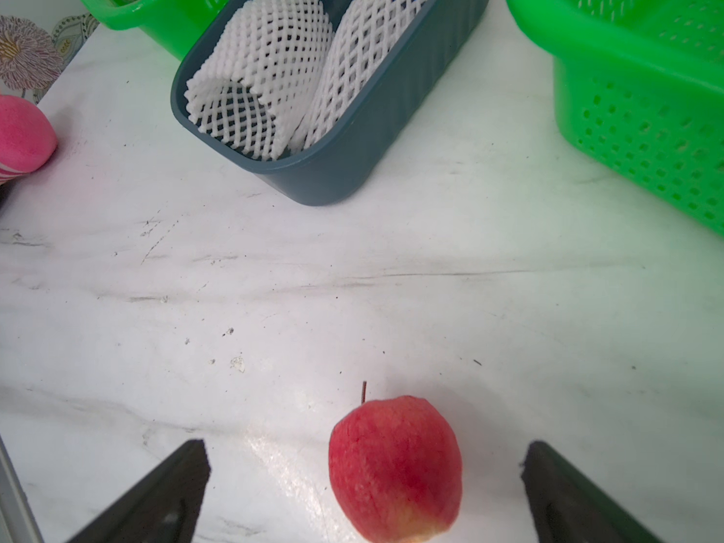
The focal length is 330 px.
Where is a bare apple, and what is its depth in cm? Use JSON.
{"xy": [395, 485], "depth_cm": 12.5}
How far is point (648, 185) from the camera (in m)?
0.165
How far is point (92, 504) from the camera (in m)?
0.234
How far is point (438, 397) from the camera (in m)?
0.183
